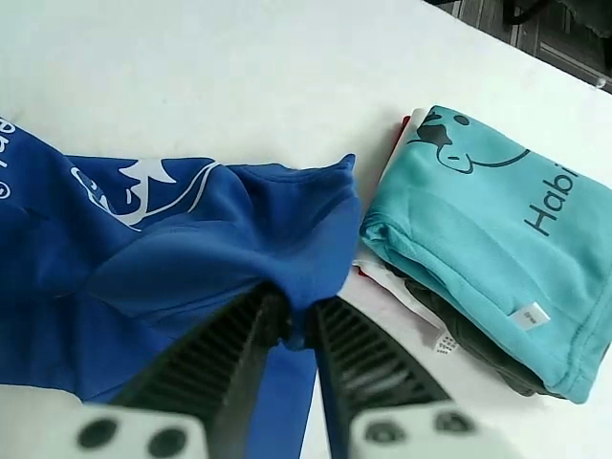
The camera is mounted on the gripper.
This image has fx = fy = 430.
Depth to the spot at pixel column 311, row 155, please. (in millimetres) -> 325 millimeters
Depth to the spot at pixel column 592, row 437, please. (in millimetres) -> 308 millimeters
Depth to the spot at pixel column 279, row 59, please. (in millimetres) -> 345 millimeters
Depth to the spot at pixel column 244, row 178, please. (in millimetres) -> 276 millimeters
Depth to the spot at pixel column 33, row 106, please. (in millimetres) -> 284 millimeters
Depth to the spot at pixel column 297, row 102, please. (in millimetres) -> 337 millimeters
